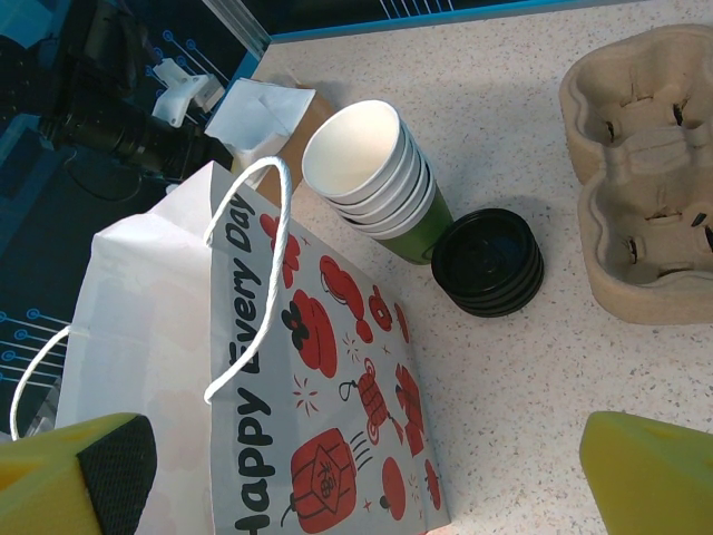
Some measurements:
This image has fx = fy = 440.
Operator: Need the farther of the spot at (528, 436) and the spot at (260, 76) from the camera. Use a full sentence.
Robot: For the spot at (528, 436) versus the spot at (260, 76), the deeper object is the spot at (260, 76).
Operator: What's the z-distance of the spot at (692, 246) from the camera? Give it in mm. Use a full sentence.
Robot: The range from the camera to the spot at (692, 246) is 294 millimeters.
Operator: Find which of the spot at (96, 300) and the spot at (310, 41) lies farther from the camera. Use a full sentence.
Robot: Of the spot at (96, 300) and the spot at (310, 41), the camera is farther from the spot at (310, 41).
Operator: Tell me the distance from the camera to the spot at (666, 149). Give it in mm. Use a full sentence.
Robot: The z-distance from the camera to the spot at (666, 149) is 287 millimeters.
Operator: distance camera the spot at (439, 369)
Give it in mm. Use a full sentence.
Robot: The spot at (439, 369) lies at roughly 413 millimeters from the camera.
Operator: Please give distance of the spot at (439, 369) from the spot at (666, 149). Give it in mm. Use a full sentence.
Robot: A string stretched from the spot at (439, 369) to the spot at (666, 149) would measure 250 millimeters.
